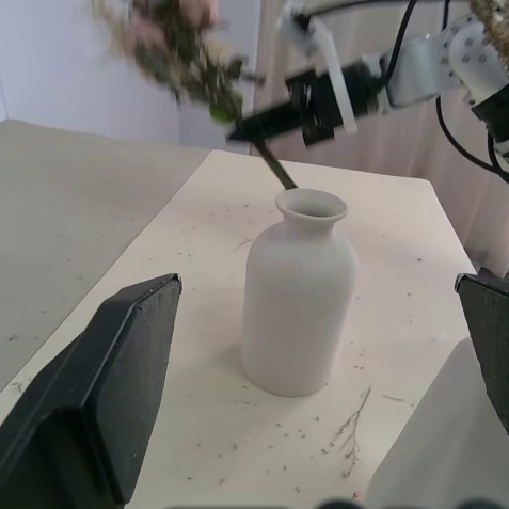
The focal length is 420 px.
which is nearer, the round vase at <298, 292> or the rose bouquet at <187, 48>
The round vase.
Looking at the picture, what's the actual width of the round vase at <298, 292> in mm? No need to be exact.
Around 69 millimetres, I'd say.
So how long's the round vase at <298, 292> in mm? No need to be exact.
Looks like 148 millimetres.
